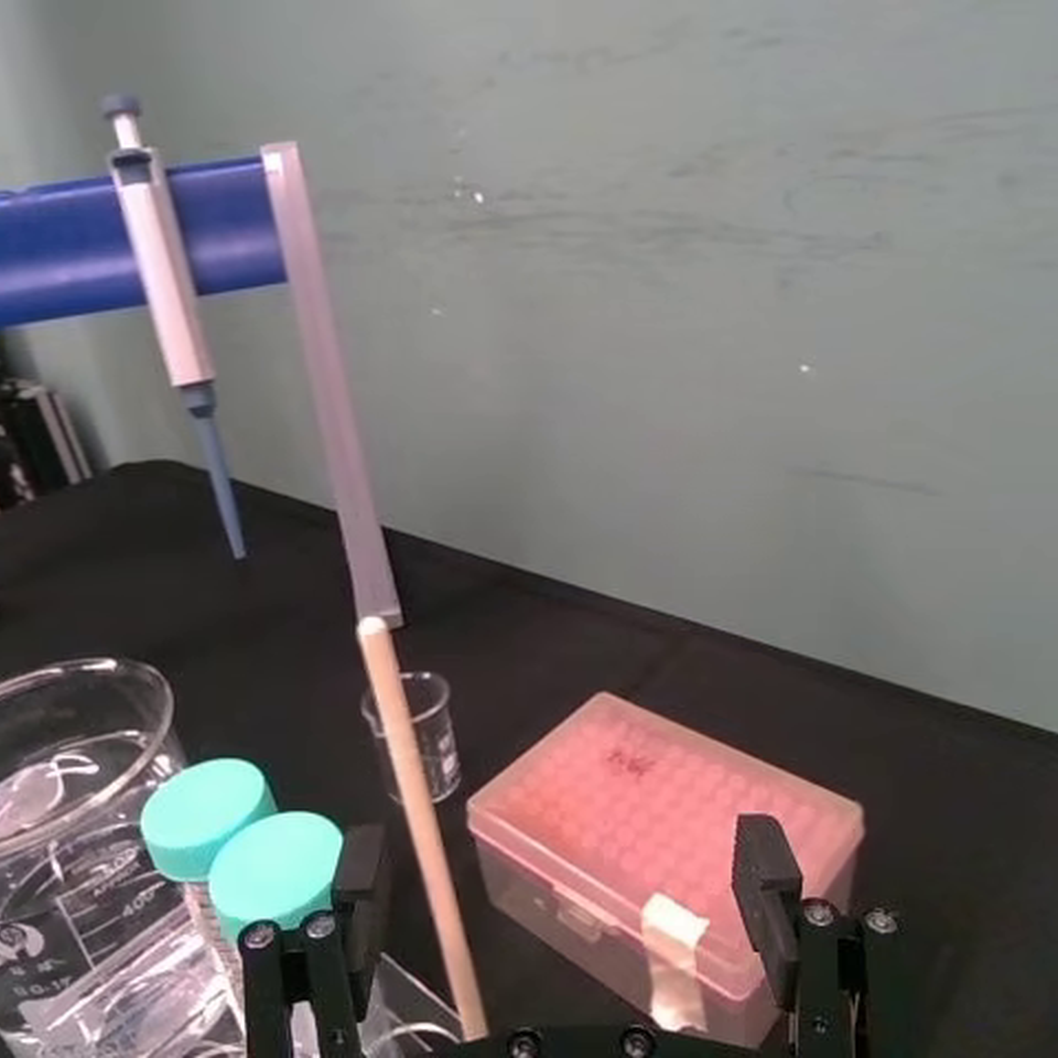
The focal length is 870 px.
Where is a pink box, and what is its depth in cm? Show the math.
Position in the image: (602, 832)
Endpoints: (601, 979), (707, 739)
Span in the image = √((707 − 601)² + (979 − 739)²) = 262 px
True span ≈ 9.3 cm
Depth = focal length × true span ÷ span in the image = 870 × 9.3 ÷ 262 = 30.9 cm
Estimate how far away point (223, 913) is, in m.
0.20
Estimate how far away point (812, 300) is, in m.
0.65
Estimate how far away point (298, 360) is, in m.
1.11
